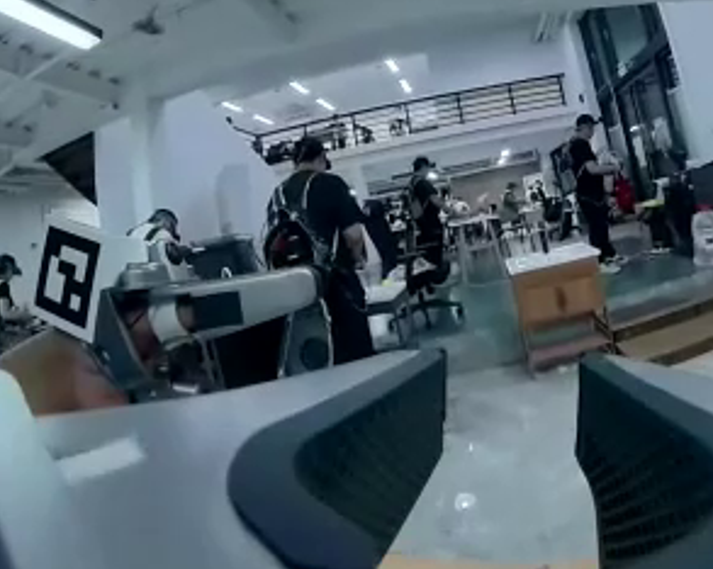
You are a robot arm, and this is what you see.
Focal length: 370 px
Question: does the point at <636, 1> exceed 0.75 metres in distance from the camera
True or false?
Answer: True.

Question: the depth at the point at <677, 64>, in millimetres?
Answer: 2488 millimetres.

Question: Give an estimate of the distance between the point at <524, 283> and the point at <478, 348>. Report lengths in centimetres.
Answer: 75.7 centimetres.

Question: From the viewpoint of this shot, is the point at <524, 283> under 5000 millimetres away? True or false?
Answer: True.

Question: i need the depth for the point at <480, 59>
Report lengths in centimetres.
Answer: 475.2 centimetres.

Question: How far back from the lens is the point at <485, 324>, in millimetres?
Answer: 2790 millimetres.

